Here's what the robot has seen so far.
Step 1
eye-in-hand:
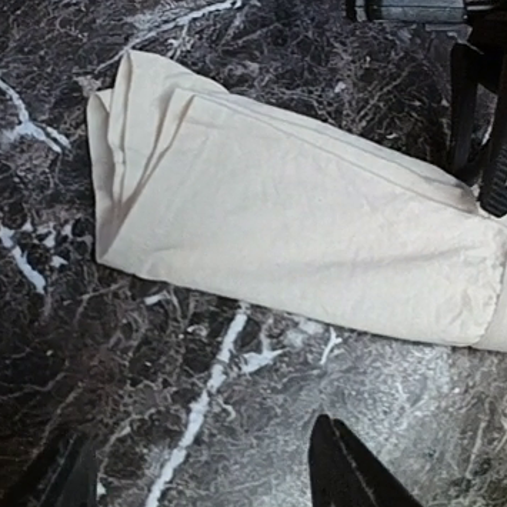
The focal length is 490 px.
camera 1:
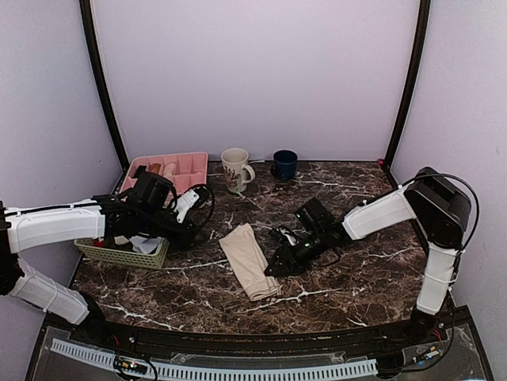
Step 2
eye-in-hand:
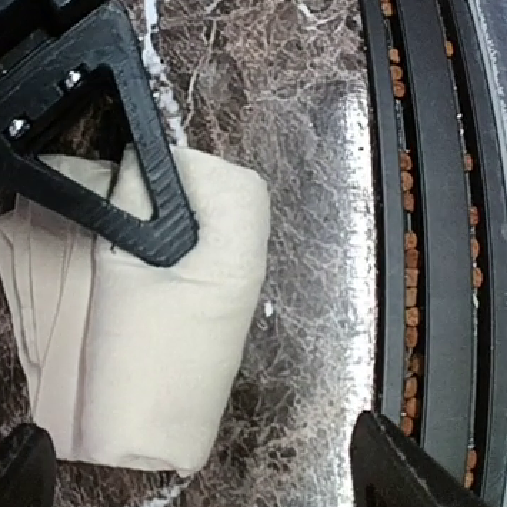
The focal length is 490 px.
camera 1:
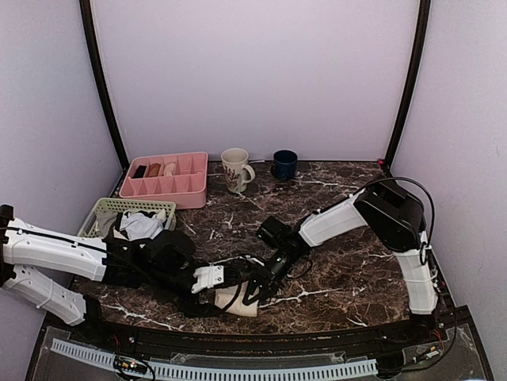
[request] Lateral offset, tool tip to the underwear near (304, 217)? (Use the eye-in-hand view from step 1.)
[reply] Right by 5.0 cm.
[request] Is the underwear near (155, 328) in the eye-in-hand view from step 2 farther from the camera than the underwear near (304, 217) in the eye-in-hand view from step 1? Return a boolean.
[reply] False
